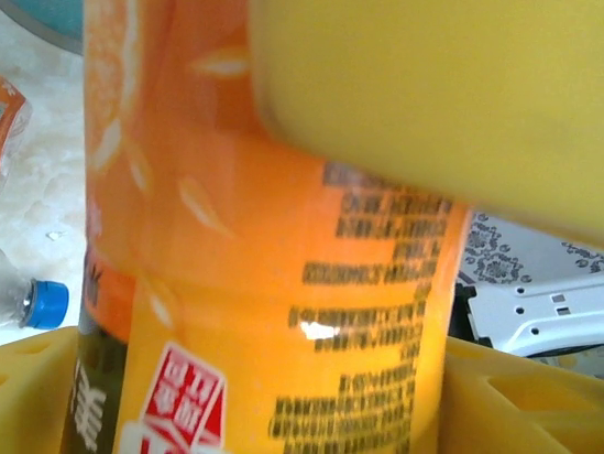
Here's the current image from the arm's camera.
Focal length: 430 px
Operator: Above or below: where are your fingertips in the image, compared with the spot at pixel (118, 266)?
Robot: Below.
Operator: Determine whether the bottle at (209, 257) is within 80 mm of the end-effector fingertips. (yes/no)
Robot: Yes.
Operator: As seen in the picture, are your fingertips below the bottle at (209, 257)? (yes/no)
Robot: Yes.
